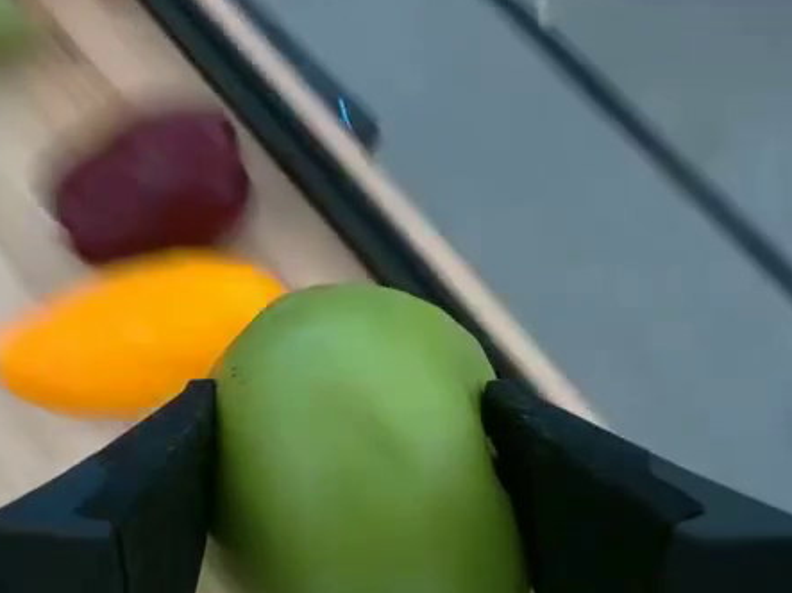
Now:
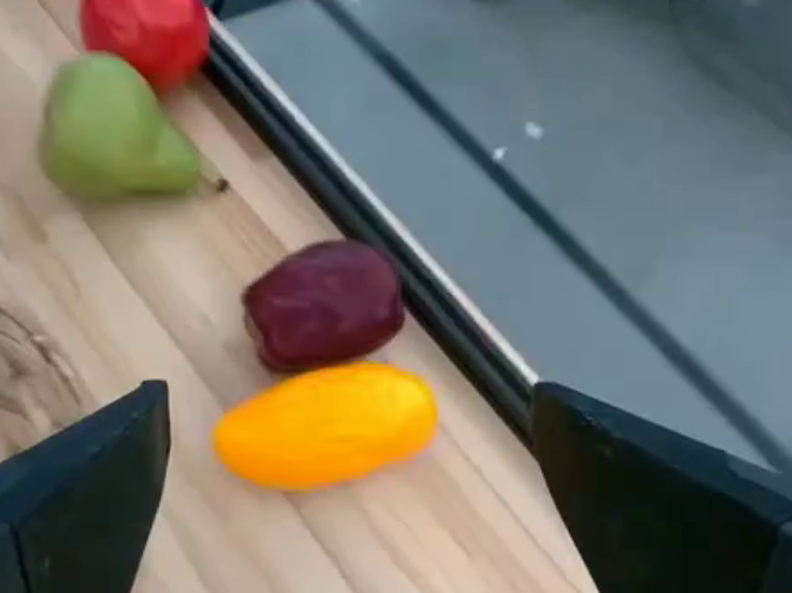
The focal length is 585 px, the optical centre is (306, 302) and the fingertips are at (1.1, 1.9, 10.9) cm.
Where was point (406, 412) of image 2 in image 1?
[230, 315]
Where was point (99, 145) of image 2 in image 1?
out of view
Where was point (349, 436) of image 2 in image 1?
[150, 350]
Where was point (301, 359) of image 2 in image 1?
[118, 254]
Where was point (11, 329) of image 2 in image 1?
out of view
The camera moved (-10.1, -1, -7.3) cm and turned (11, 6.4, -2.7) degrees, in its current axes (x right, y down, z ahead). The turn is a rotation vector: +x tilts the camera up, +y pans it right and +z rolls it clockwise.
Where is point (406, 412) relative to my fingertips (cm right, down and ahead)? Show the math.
Same point in image 1: (230, 315)
Lens distortion: small
Without the rotation = (230, 315) rotated by (-11, -6.4, 2.7) degrees = (156, 425)
Parallax in x = 156 − 406 = -250 px
Pixels from centre = 156 − 306 = -150 px
Depth = (focal length × move right − pixels from centre × move ahead) ÷ parallax = (585 × (-10.1) − (-150) × (-7.3)) ÷ (-250) = (-5908.5 − 1095) ÷ (-250) = -7003.5 ÷ (-250) = 28.0 cm
Right of the camera = (x − centre x) × depth ÷ focal length = (406 − 306) × 28.0 ÷ 585 = 4.8 cm
Down from the camera = (y − centre y) × depth ÷ focal length = (412 − 302) × 28.0 ÷ 585 = 5.3 cm
Offset = (right, down, depth) − fingertips = (4.8, 5.3, 28.0) − (1.1, 1.9, 10.9) = (3.7, 3.4, 17.1) cm
Is that point where the fingertips would close? no
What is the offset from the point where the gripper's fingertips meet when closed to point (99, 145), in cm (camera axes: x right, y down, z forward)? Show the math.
Same point in image 1: out of view, so can't triangulate
Estimated depth ≈ 30.8 cm
Right of the camera = (x − centre x) × depth ÷ focal length = (99 − 306) × 30.8 ÷ 585 = -10.9 cm
Down from the camera = (y − centre y) × depth ÷ focal length = (145 − 302) × 30.8 ÷ 585 = -8.3 cm
Offset = (right, down, depth) − fingertips = (-10.9, -8.3, 30.8) − (1.1, 1.9, 10.9) = (-12.0, -10.2, 19.9) cm
Is that point where the fingertips would close? no
